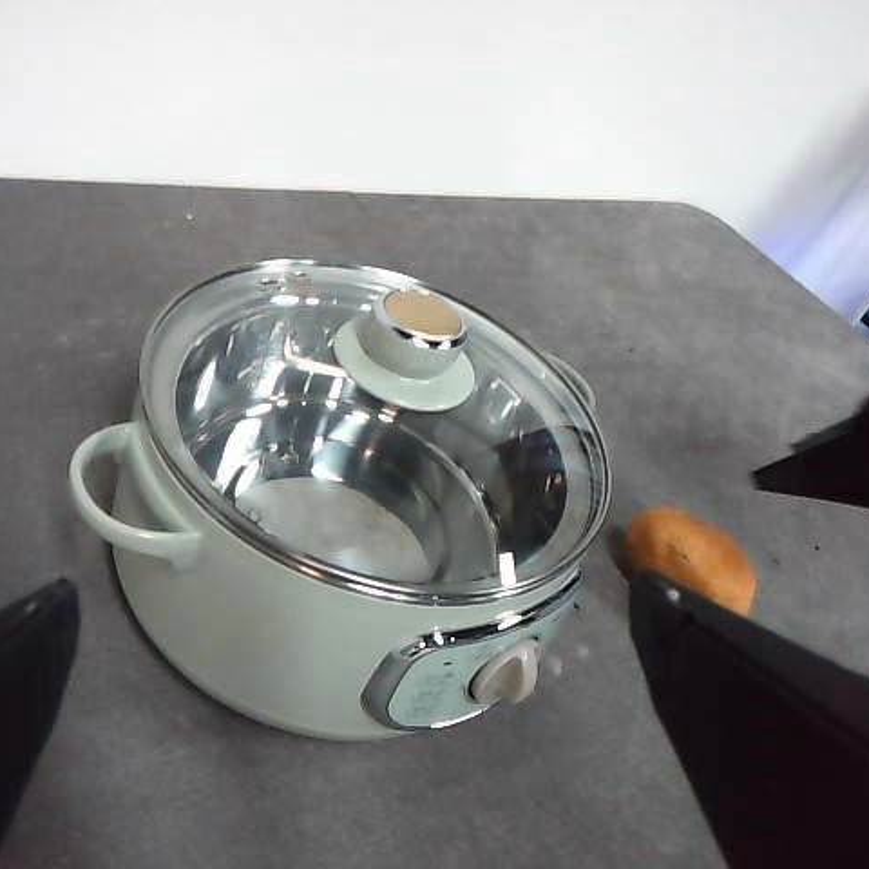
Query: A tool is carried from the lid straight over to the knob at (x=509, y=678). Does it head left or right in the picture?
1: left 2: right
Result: 2
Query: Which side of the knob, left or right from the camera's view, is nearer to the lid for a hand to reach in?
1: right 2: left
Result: 2
